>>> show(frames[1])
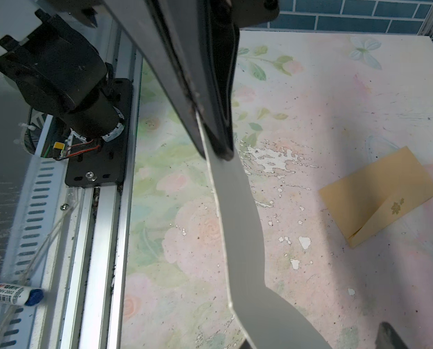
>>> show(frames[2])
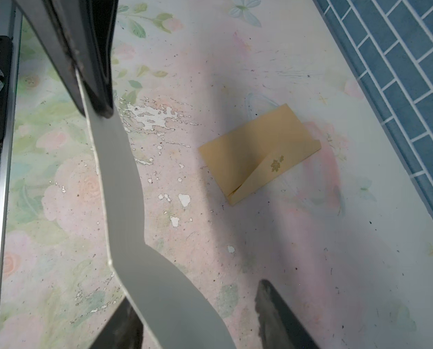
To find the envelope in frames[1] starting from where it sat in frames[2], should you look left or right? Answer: Right
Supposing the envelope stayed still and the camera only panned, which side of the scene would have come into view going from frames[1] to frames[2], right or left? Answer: Right
